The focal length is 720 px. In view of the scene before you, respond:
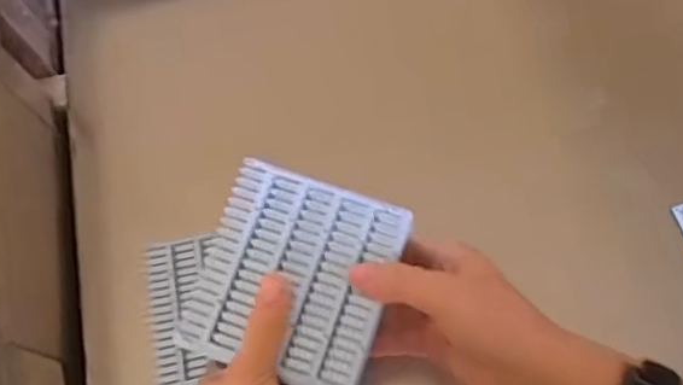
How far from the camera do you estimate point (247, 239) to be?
16.59 inches

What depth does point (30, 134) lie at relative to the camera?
55.3 cm

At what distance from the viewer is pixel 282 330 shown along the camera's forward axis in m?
0.40

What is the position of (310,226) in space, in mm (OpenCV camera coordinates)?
(-17, 20, 422)

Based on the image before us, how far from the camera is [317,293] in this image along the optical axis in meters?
0.41

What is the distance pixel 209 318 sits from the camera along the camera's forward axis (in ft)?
1.35

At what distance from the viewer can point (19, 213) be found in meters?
0.53

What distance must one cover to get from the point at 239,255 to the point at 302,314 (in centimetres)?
4.9

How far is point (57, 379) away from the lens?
1.740 feet

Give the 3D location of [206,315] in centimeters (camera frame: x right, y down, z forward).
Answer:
(-7.3, 6.9, 41.1)

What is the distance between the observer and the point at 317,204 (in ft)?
1.39

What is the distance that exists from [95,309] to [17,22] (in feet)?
0.77

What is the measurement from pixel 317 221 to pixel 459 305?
9.6cm

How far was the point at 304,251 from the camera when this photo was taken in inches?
16.51

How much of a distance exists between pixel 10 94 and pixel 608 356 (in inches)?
17.11

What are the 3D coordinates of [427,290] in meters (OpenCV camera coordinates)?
(0.048, 0.054, 0.393)
